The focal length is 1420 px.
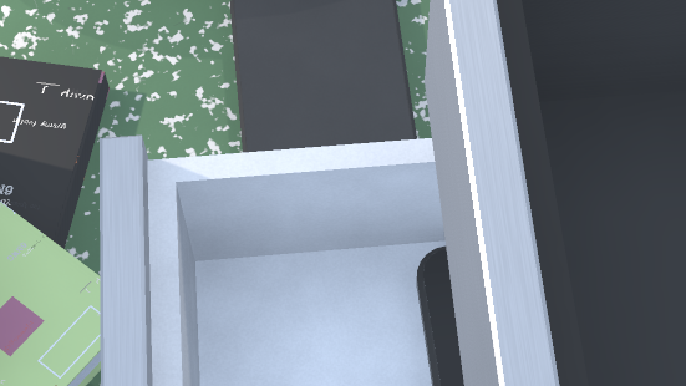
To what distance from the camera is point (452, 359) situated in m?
0.433

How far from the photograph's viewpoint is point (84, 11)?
2.046 feet

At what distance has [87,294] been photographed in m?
0.529

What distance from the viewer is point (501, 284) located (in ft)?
0.960

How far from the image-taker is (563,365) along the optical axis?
0.974 feet

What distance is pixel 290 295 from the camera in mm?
452

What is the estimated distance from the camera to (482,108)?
0.313 m

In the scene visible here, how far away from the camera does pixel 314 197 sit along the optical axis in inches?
16.82

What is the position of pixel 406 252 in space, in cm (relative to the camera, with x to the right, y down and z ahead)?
(2.0, 1.9, 45.9)

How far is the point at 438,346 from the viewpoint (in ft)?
1.426
